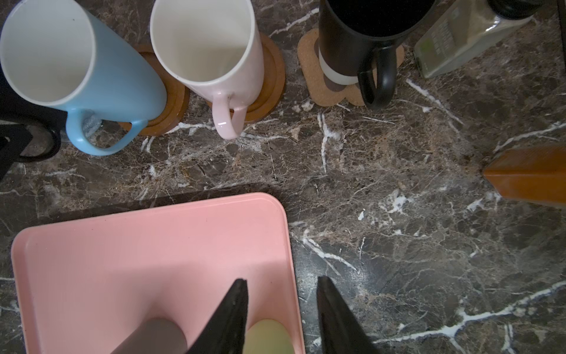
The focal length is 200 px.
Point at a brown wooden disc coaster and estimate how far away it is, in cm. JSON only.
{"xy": [260, 108], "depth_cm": 24.6}
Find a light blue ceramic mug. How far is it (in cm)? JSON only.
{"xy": [71, 67], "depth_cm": 19.9}
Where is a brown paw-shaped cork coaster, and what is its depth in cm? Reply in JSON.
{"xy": [327, 92], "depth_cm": 24.5}
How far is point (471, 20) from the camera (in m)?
0.166
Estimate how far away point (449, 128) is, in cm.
24.2
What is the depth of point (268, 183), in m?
0.259
